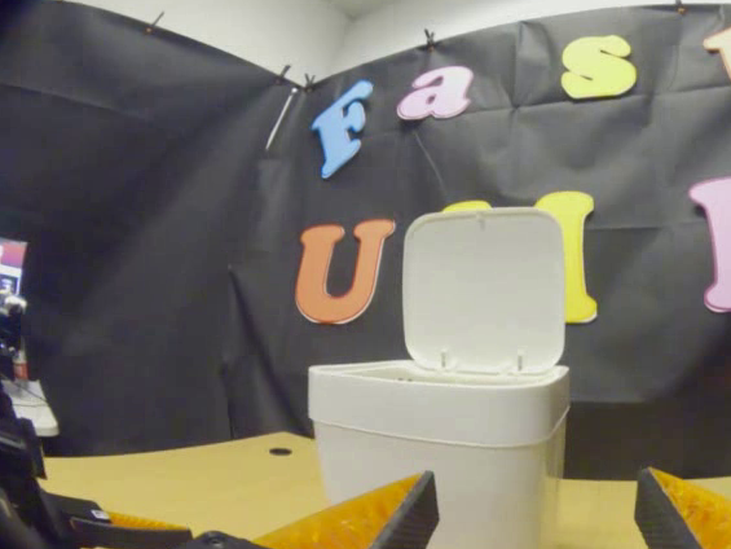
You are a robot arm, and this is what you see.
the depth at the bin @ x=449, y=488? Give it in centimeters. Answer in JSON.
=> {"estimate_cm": 26.2}
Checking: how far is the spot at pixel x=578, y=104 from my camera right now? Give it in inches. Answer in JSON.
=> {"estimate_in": 32.4}
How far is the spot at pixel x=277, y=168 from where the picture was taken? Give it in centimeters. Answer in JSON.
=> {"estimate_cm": 146.8}
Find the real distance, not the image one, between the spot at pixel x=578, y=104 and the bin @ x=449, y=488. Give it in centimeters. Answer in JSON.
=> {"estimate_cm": 96.3}
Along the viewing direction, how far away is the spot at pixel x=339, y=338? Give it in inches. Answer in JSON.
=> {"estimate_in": 42.8}
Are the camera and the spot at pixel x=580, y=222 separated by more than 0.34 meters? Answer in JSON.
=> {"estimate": true}
